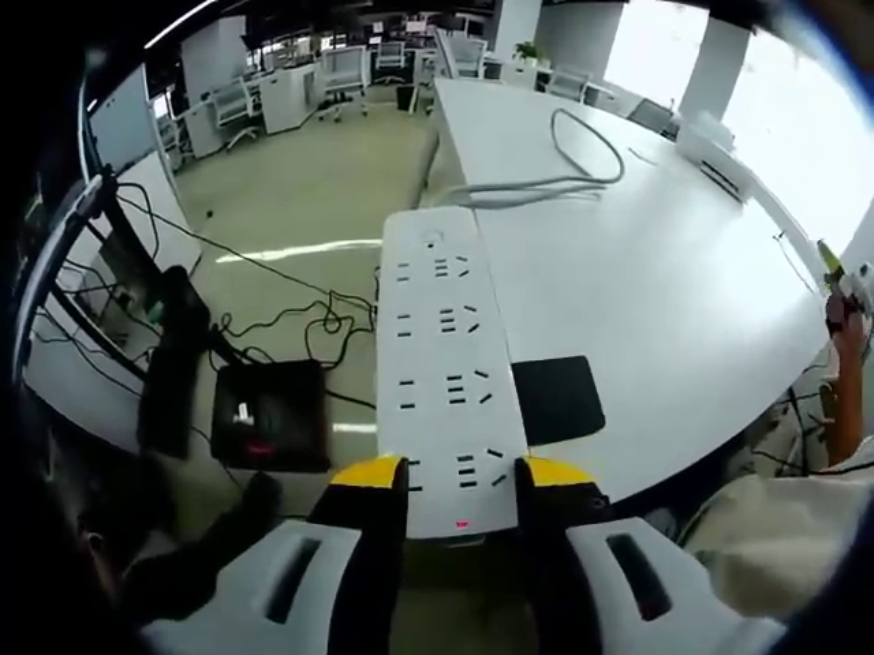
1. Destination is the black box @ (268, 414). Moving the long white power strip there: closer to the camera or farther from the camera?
Farther
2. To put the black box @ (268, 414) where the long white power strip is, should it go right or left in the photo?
Right
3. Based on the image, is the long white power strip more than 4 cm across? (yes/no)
Yes
